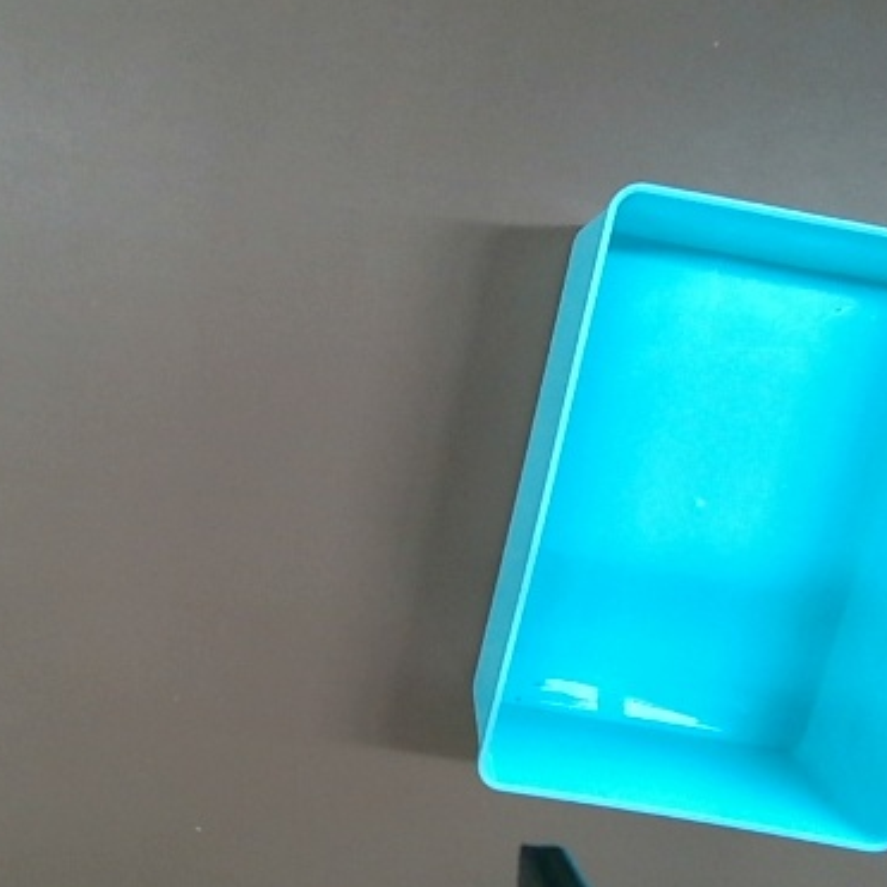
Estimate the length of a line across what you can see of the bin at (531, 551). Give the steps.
Physical size ≈ 31.7 cm
Opposite edges: (708, 823), (841, 221)
Size in pixels = √((841 − 708)² + (823 − 221)²) = 617 px
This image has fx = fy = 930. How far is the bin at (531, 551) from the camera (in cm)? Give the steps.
Depth = focal length × physical size ÷ size in pixels = 930 × 31.7 ÷ 617 = 47.8 cm
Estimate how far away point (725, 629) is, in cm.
59.0
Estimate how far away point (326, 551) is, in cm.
58.6
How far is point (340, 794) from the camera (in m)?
0.62
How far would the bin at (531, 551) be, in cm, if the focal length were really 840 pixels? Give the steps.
Depth = focal length × physical size ÷ size in pixels = 840 × 31.7 ÷ 617 = 43.2 cm
